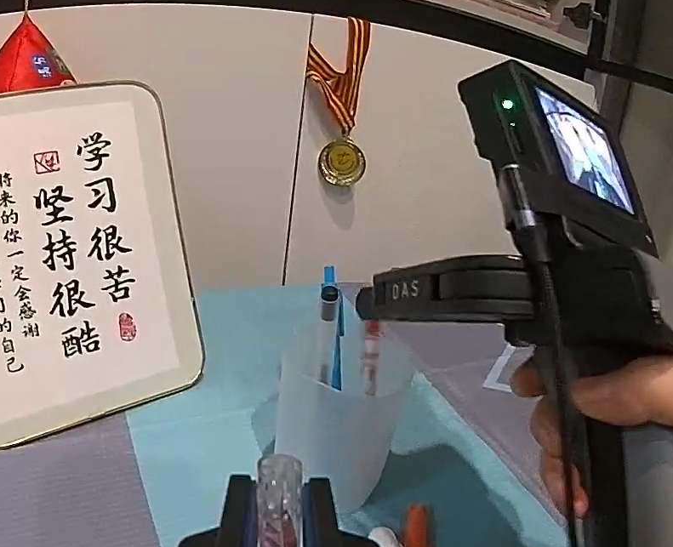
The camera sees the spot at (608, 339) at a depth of 5.5 in.
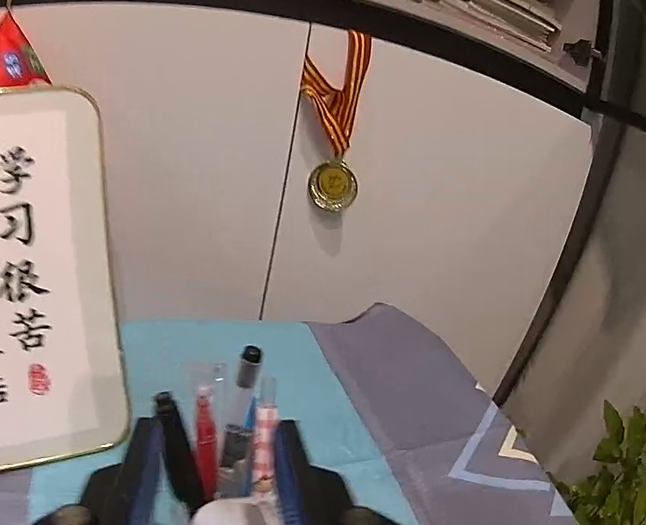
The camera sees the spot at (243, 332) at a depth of 16.9 in.
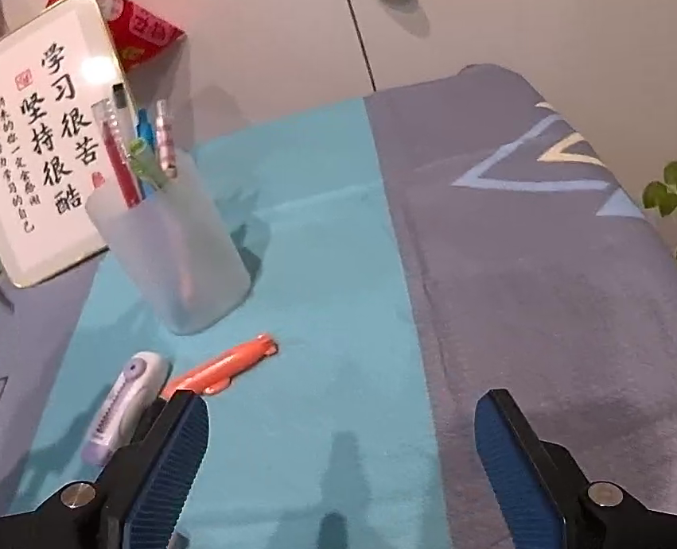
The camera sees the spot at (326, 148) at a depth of 17.0 in.
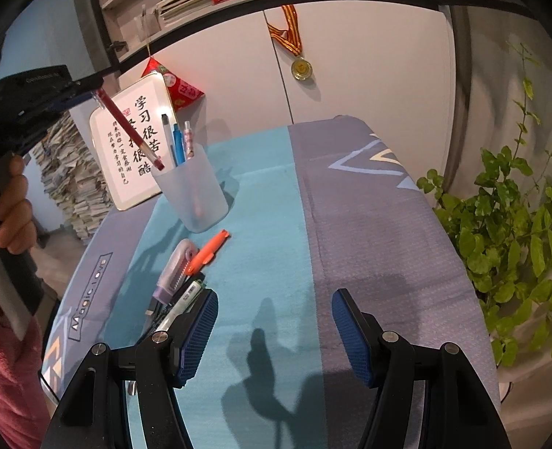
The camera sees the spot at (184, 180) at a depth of 9.2 in.
